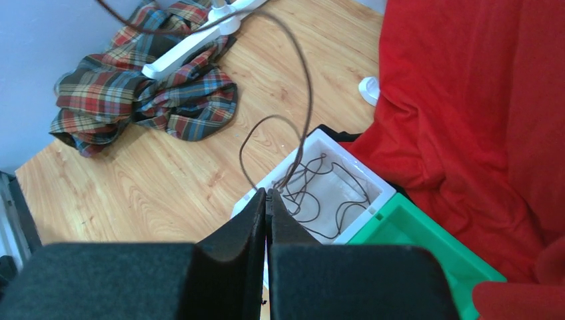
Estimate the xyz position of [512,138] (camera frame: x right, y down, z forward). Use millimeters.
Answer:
(215, -19, 263)

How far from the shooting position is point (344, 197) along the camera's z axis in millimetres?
393

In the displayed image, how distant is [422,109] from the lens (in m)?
0.337

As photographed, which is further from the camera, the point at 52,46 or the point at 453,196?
the point at 52,46

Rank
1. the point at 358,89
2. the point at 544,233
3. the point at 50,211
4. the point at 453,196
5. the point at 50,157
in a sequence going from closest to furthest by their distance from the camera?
the point at 544,233
the point at 453,196
the point at 358,89
the point at 50,211
the point at 50,157

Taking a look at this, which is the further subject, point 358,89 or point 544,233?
point 358,89

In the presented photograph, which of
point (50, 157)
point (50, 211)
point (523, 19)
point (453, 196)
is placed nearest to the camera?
point (523, 19)

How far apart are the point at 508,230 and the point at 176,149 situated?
473 millimetres

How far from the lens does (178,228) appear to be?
0.431 m

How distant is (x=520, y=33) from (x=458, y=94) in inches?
5.50

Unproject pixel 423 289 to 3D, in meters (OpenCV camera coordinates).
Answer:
(0.015, 0.014, 0.030)

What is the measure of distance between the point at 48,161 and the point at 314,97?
20.46 inches

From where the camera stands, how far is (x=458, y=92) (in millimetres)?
341

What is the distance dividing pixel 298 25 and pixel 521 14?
1.345 ft

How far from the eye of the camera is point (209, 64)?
0.517 meters

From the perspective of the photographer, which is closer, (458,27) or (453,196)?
(458,27)

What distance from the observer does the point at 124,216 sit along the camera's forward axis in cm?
46.0

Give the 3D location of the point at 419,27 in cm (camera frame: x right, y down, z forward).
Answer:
(16.9, -15.8, 34.5)

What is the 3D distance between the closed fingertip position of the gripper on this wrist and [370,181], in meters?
0.204

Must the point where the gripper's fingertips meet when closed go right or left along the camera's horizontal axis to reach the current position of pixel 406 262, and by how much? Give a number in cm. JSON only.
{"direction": "right", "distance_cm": 2.0}

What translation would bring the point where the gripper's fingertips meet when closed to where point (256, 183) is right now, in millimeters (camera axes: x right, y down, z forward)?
(-29, 18, 286)

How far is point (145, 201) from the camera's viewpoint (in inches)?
18.23

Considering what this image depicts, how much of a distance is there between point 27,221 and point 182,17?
46.9 centimetres

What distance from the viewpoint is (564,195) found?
20.2 cm

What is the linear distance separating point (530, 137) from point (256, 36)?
0.478 metres

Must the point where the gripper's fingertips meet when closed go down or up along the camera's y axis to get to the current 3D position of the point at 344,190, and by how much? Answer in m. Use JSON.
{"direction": "down", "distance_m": 0.025}

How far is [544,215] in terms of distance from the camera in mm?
248
